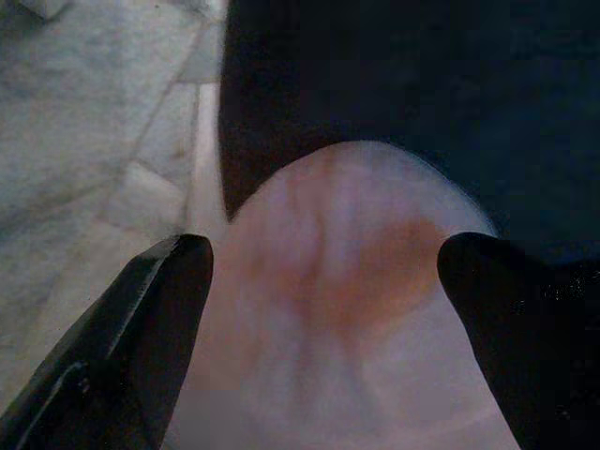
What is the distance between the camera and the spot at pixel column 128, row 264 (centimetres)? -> Seen from the camera, the spot at pixel column 128, row 264 lies at a depth of 7.6 cm.
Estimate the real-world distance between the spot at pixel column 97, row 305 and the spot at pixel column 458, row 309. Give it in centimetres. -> The segment joining the spot at pixel column 97, row 305 and the spot at pixel column 458, row 309 has a length of 8.0 cm.
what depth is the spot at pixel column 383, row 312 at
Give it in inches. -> The spot at pixel column 383, row 312 is at a depth of 4.8 in.
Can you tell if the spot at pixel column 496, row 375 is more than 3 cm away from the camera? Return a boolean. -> true
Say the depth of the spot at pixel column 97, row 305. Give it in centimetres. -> The distance from the camera to the spot at pixel column 97, row 305 is 6.5 cm.
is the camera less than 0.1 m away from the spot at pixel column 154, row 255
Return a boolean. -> true
